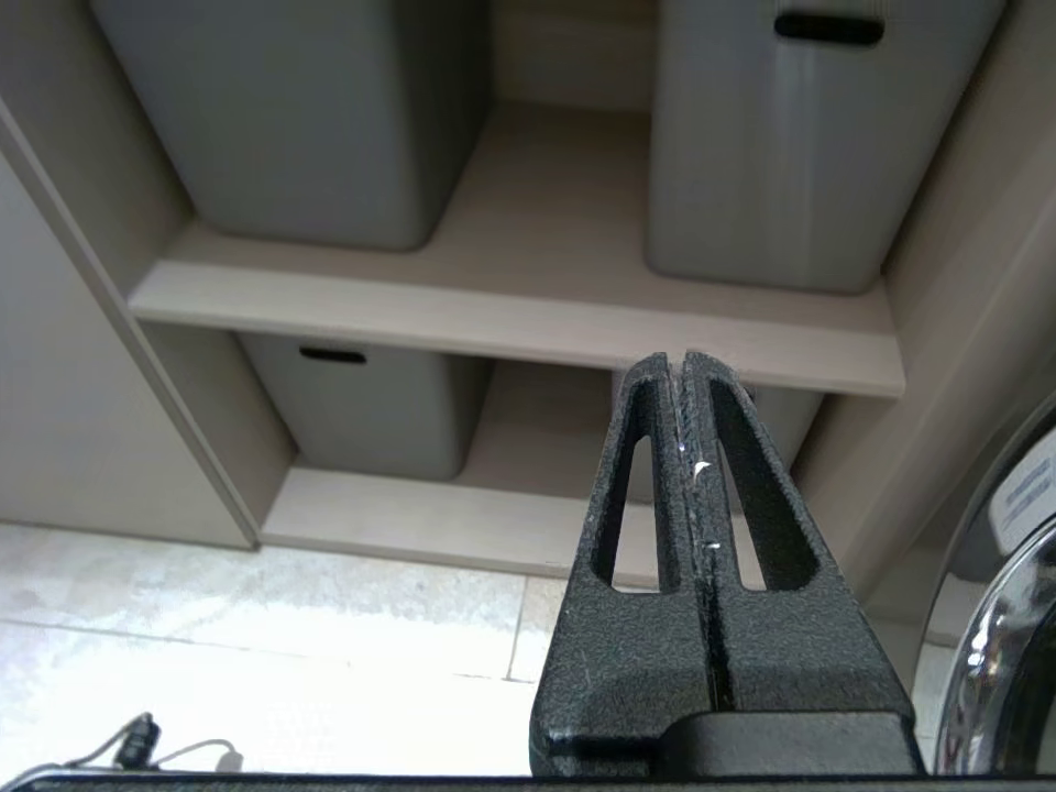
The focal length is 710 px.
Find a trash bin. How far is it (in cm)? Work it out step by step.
Pixel: (378, 405)
Edges: (272, 398), (476, 421)
Apparent size = √((476 − 272)² + (421 − 398)²) = 205 px
Physical size ≈ 25.4 cm
Depth = focal length × physical size ÷ apparent size = 710 × 25.4 ÷ 205 = 88.0 cm
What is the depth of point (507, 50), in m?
0.877
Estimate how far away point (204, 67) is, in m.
0.559
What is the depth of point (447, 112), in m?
0.707
